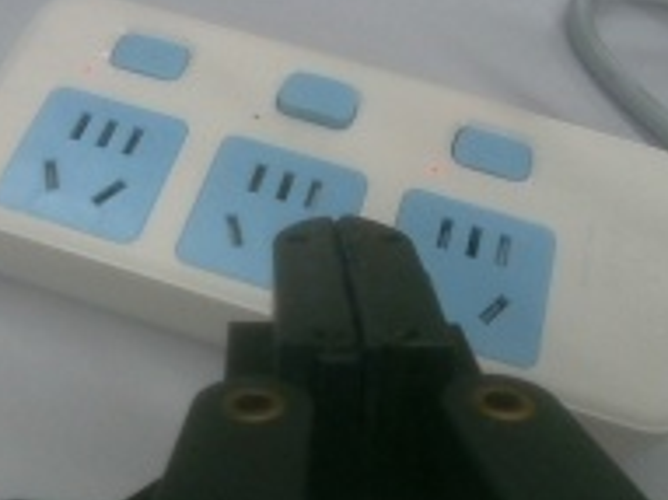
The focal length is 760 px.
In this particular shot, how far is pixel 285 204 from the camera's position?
16.5cm

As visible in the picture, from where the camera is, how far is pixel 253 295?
155mm

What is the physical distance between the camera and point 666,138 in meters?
0.224

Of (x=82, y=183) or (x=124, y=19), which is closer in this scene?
(x=82, y=183)

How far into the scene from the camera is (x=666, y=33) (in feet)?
0.812

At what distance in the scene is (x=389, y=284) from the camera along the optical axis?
0.307 feet

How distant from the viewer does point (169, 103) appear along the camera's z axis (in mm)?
174

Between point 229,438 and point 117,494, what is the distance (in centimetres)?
10.8

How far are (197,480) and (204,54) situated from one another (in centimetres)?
14.0

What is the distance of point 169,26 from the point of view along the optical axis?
18.6 centimetres

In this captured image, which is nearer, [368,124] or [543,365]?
[543,365]

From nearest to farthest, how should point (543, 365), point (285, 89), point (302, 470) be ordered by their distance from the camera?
point (302, 470)
point (543, 365)
point (285, 89)

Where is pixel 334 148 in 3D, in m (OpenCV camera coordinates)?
(0.000, -0.023, 0.175)

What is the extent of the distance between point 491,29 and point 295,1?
6.1 cm

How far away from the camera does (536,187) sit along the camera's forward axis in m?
0.177

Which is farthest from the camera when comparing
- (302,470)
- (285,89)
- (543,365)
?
(285,89)

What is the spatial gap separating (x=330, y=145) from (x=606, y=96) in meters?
0.102

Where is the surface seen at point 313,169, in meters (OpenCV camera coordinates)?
(-0.005, -0.018, 0.170)

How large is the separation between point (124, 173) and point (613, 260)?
10.8cm

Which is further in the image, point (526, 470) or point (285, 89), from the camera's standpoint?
point (285, 89)

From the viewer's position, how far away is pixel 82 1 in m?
0.186

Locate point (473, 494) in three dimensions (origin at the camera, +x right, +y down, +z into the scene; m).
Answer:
(0.012, 0.021, 0.066)

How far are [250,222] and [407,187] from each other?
37mm
